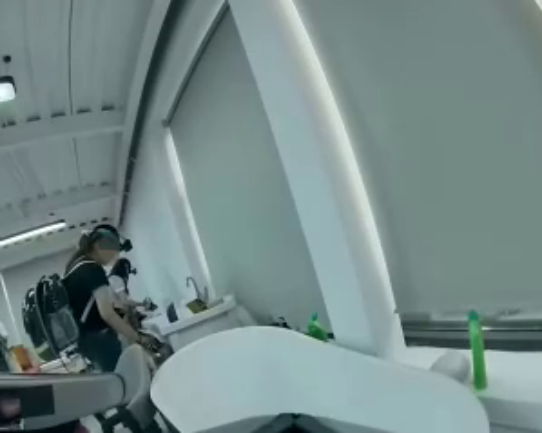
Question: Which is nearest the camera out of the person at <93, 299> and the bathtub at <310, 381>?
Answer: bathtub

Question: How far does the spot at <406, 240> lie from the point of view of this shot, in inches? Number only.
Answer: 34.7

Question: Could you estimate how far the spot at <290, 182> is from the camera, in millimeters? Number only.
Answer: 1095

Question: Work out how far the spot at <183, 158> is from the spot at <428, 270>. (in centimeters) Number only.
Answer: 206.5

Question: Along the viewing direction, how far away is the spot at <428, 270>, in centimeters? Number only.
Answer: 82.2

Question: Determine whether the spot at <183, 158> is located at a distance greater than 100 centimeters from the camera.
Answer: Yes.

